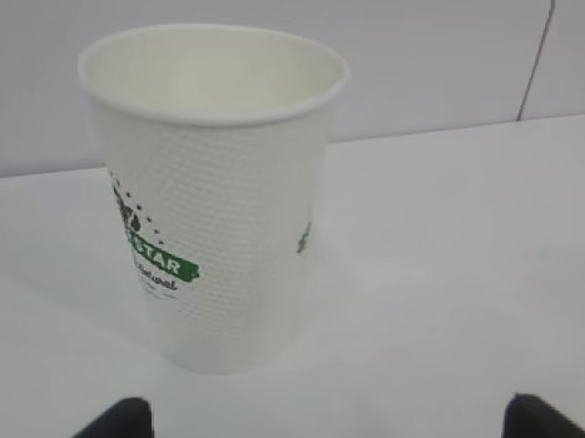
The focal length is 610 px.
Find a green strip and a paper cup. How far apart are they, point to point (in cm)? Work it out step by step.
Green strip: at (183, 269), depth ≈ 21.0 cm
Paper cup: at (241, 157), depth ≈ 18.1 cm
Offset across the image ≈ 4.0 cm
Depth offset = 21.0 − 18.1 = 2.9 cm
Distance = √(offset across the image² + depth offset²) = √(4.0² + 2.9²) = 4.9 cm
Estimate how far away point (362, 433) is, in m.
0.23
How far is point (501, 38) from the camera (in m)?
0.45
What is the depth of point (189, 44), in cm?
23.3
